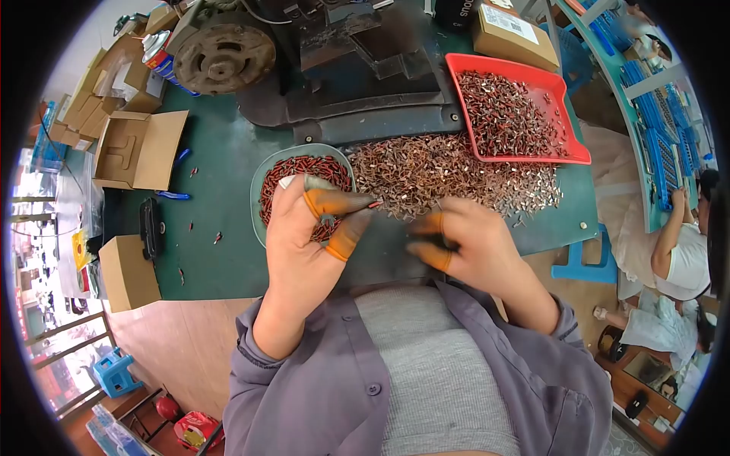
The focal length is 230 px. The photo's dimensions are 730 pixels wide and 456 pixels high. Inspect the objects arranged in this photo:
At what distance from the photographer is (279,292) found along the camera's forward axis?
18.2cm

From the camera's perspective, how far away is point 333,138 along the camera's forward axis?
0.267 meters

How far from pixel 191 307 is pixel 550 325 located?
1.571m

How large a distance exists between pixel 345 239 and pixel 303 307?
0.072 m

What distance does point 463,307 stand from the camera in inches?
9.13

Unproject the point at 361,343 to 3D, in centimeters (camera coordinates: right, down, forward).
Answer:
(-0.9, 10.4, 22.2)

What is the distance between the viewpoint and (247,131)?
280 mm

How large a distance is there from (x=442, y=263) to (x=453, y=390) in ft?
0.394

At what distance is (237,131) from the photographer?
27.9cm

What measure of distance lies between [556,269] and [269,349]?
4.530 feet

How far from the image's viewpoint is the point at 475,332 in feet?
0.643

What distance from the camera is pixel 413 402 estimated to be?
5.91 inches

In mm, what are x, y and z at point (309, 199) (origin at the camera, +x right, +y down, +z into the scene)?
(-43, -30, 161)

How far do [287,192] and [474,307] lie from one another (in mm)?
215

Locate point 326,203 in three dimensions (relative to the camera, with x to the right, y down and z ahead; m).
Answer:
(-0.032, -0.027, 0.164)

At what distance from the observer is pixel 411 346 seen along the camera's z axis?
20.3cm

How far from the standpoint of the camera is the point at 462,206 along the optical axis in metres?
0.208
